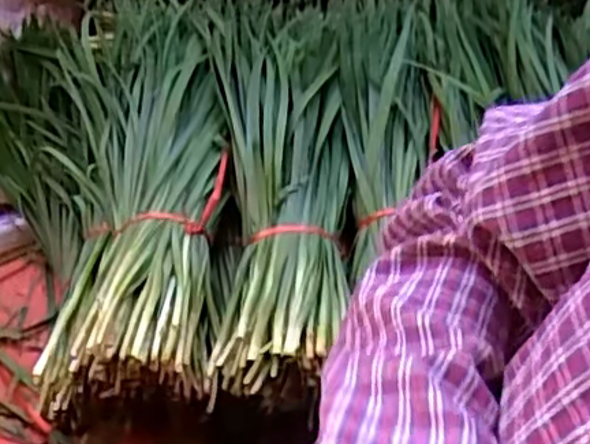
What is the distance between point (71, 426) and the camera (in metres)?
0.822

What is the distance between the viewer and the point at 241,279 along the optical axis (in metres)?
0.710

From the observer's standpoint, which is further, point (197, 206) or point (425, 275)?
point (197, 206)

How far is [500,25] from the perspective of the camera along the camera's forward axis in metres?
0.809

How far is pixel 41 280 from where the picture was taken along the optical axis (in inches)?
38.56

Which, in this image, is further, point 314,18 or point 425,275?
point 314,18

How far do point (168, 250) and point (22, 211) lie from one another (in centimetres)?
40.0

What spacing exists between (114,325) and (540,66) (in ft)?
1.698

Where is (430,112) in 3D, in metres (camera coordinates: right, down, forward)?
(0.133, -0.107, 0.796)

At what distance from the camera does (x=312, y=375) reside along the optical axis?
2.159 feet

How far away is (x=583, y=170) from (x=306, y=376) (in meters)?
0.419

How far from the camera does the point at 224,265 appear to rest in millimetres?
781

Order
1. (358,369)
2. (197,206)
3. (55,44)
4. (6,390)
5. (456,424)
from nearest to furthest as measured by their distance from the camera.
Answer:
(456,424) → (358,369) → (197,206) → (6,390) → (55,44)

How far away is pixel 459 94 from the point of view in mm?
796

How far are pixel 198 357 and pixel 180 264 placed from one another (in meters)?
0.087

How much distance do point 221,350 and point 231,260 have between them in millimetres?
131

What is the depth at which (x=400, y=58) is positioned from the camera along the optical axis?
0.773 metres

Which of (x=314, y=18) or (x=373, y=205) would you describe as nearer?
(x=373, y=205)

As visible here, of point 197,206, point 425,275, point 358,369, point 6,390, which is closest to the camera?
point 358,369

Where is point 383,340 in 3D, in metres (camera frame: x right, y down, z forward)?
(0.034, 0.046, 0.314)

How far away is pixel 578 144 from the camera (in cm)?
27.6

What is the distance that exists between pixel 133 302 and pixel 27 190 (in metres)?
0.425

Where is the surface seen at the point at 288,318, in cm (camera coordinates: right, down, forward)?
(-0.5, 7.8, 65.6)
